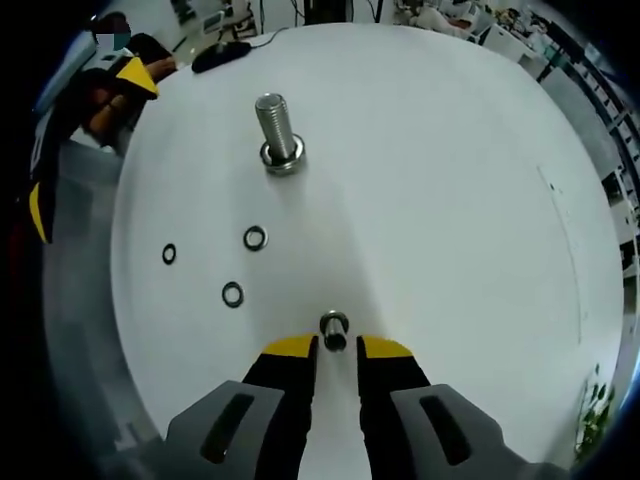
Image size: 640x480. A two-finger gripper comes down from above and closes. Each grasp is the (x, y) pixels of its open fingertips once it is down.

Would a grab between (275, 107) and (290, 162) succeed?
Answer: Yes

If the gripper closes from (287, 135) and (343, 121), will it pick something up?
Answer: No

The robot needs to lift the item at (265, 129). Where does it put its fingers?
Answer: [[251, 143], [306, 125]]

